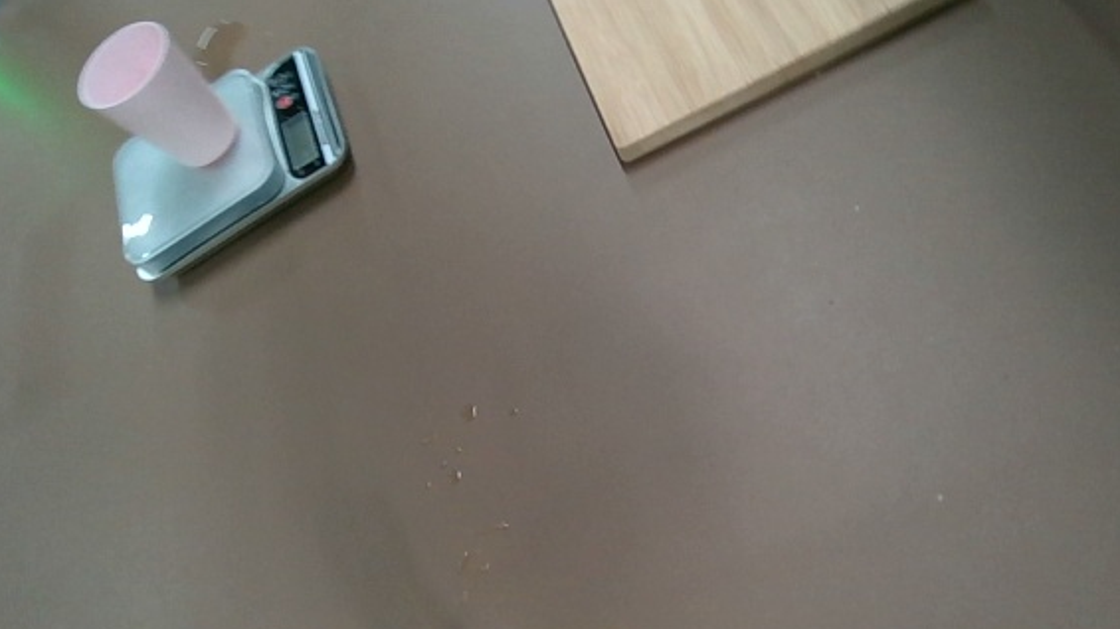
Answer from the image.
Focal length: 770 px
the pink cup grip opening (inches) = 2.6
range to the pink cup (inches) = 21.2
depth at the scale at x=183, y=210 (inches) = 23.4
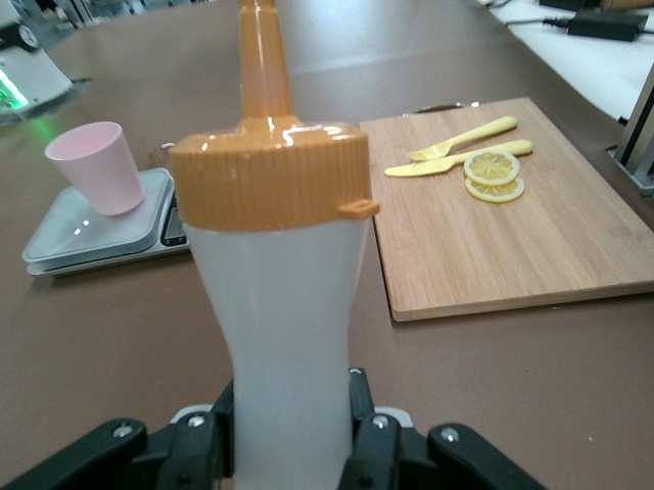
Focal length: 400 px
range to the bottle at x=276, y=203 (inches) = 3.3
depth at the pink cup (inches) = 15.1
